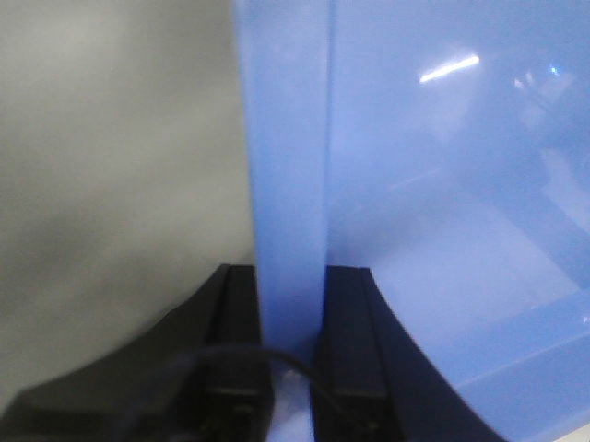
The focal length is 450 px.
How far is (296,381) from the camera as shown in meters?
0.091

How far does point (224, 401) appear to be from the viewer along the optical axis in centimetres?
7.5

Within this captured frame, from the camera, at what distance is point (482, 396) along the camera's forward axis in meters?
0.216

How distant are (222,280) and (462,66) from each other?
117mm

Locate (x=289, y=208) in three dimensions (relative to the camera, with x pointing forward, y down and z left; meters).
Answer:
(0.081, 0.001, -0.001)

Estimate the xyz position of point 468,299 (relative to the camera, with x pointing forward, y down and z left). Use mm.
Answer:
(208, 45, -84)

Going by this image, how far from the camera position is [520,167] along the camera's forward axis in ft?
0.597

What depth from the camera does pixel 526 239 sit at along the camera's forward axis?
0.647 ft

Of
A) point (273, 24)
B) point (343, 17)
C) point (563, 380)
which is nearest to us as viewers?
point (273, 24)

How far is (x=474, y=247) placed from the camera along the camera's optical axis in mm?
195

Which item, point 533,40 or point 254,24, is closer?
point 254,24

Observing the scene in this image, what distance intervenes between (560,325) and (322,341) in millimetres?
191

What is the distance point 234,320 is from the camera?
91 mm

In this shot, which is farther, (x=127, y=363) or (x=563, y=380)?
(x=563, y=380)

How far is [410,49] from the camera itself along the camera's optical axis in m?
0.157

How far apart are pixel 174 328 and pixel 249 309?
0.058 feet

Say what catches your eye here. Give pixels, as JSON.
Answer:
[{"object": "thin black wire", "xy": [231, 352]}]

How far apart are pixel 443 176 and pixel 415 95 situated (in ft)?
0.116
